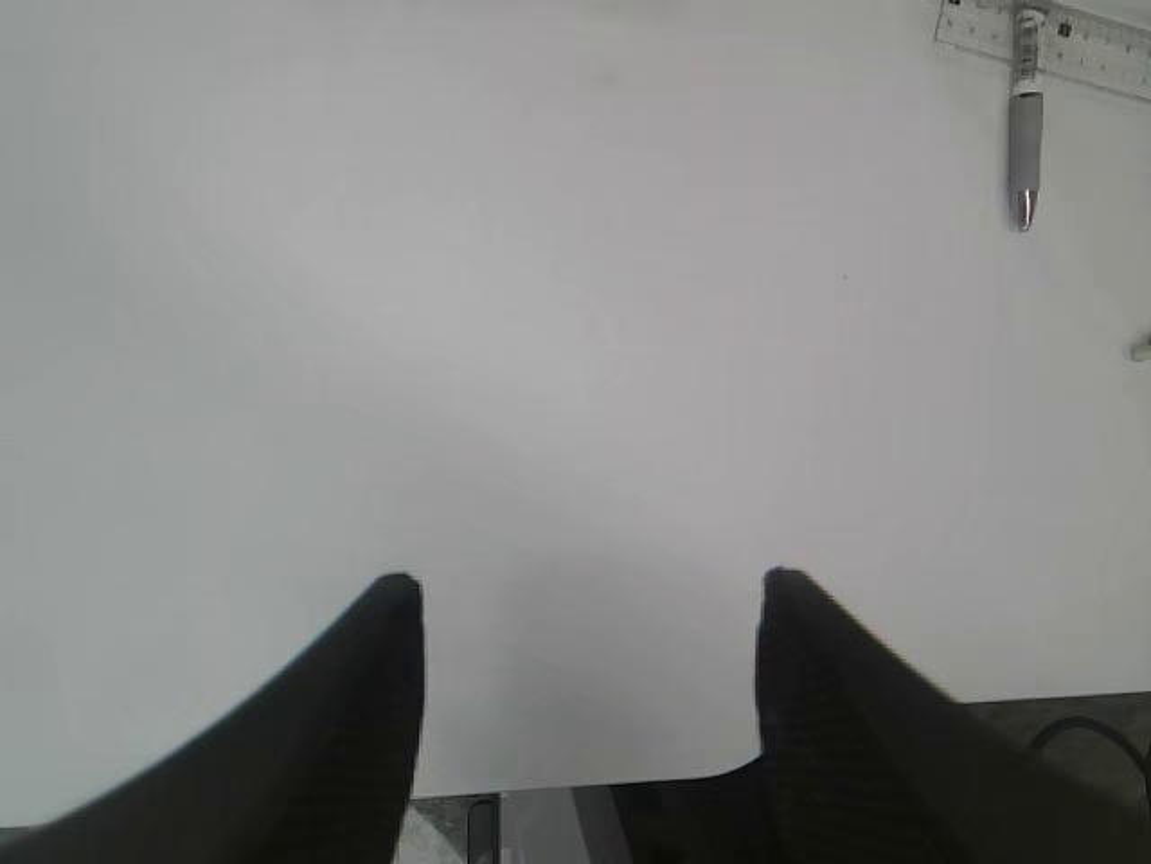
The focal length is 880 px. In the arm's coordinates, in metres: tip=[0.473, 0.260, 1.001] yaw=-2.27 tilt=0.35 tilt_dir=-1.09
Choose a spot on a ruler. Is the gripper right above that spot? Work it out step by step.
Ruler: at (1088, 49)
Where the gripper would land: (503, 455)
Error right in the image ~ 0.245 m
Error up in the image ~ 0.170 m
Image right, in the arm's axes = (cos(yaw), sin(yaw)) = (cos(-2.27), sin(-2.27)) = (-0.644, -0.765)
Image up, in the arm's axes = (-sin(yaw), cos(yaw)) = (0.765, -0.644)
Move = error right * image right + error up * image up = 0.245 * (-0.644, -0.765) + 0.170 * (0.765, -0.644) = (-0.028, -0.297) m
New position = tip + move = (0.473, 0.260) + (-0.028, -0.297) = (0.445, -0.037) m
Distance to move = sqrt((-0.028)**2 + (-0.297)**2) = 0.298 m
Lined up (within 0.02 m)? 0.298 >= 0.02, so no
